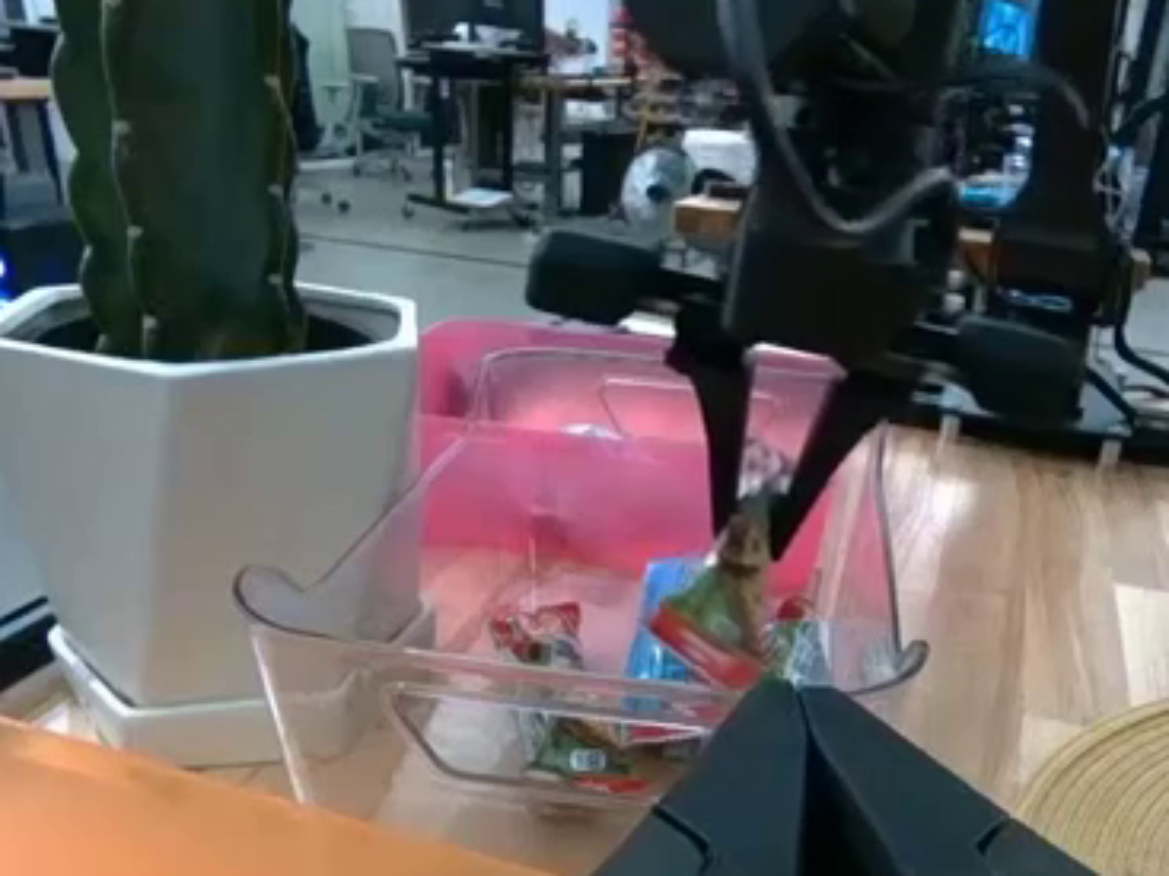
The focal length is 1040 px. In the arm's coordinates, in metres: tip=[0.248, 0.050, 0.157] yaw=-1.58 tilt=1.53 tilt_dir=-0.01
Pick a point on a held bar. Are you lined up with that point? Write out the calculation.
Held bar: pixel (734, 603)
Where the gripper would land if lowered straight down: below the picture
Offset right in the picture ≈ 0.000 m
Offset up in the picture ≈ 0.227 m
Picture right, in the arm's axes = (cos(yaw), sin(yaw)) = (cos(-1.58), sin(-1.58)) = (-0.009, -1.000)
Picture up, in the arm's axes = (-sin(yaw), cos(yaw)) = (1.000, -0.009)
Move = offset right × picture right + offset up × picture up = 0.000 × (-0.009, -1.000) + 0.227 × (1.000, -0.009) = (0.227, -0.002) m
Target = tip + move = (0.248, 0.050) + (0.227, -0.002) = (0.475, 0.048) m
Distance to move = √(0.227² + (-0.002)²) = 0.227 m
Lined up (within 0.02 m)? 0.227 ≥ 0.02, so no
